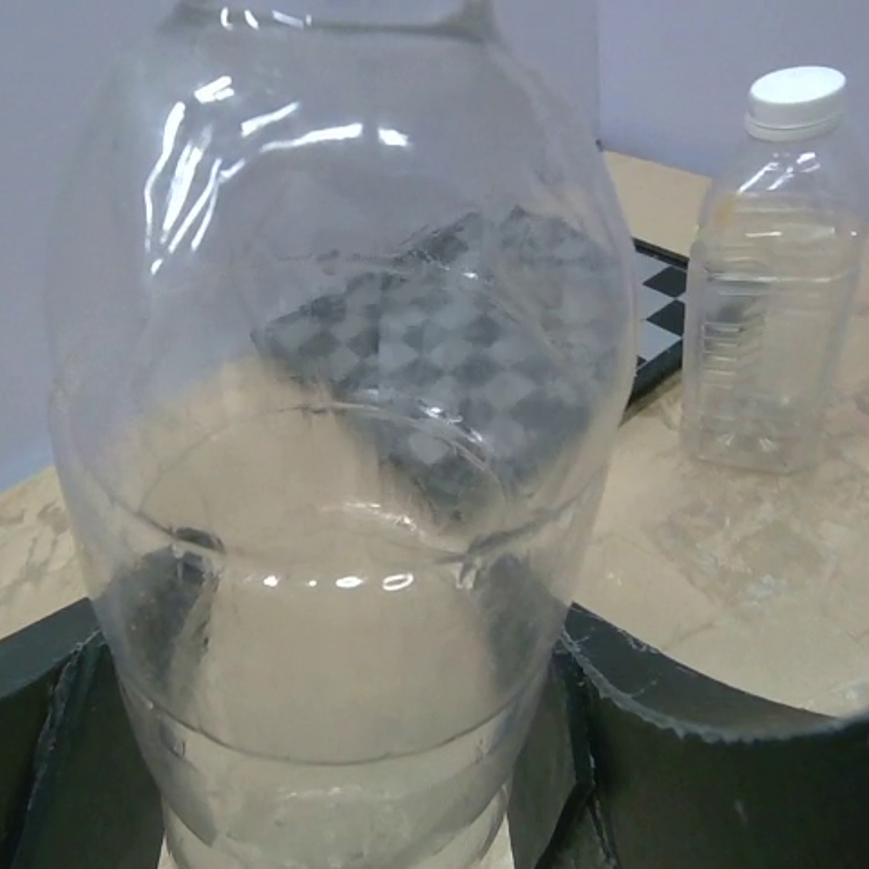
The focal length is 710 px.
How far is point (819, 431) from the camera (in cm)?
42.6
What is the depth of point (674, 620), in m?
0.393
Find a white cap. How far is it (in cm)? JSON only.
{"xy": [795, 104], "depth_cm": 31.1}
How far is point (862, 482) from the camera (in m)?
0.426
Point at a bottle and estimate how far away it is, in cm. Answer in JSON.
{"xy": [775, 263], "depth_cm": 34.6}
